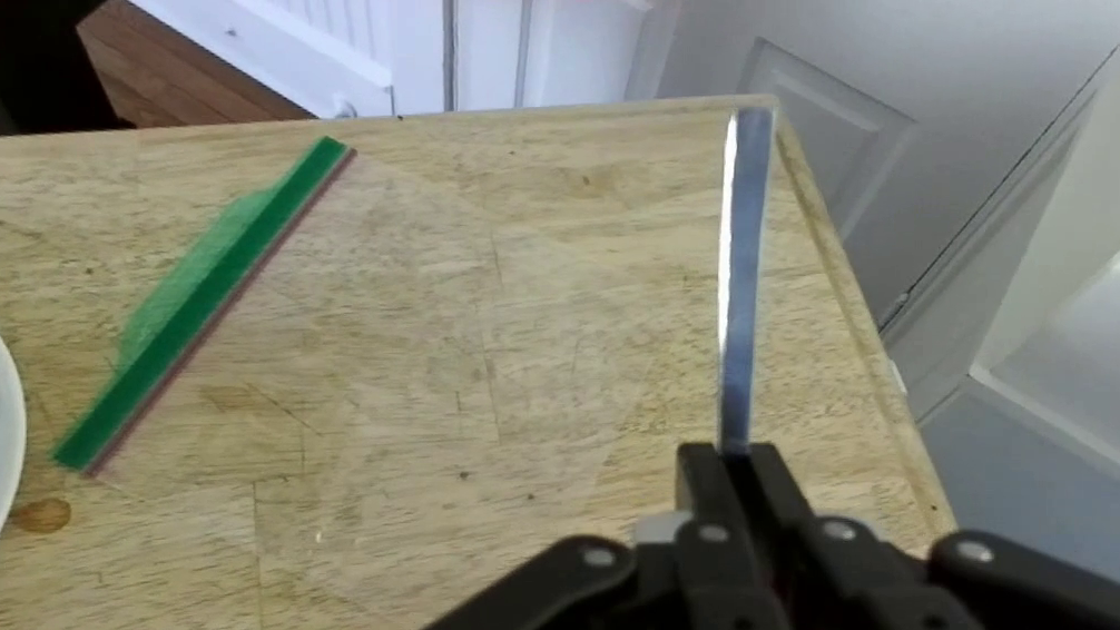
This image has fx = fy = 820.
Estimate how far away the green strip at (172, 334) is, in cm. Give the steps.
Actual size ~ 16.6 cm
Endpoints: (67, 465), (331, 139)
Size in the image = sqrt((331 - 67)**2 + (465 - 139)**2) = 419 px
Distance from the camera = focal length * actual size / size in the image = 820 * 16.6 / 419 = 32.5 cm
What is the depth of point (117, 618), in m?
0.253
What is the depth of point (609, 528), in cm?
28.8
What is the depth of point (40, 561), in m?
0.258
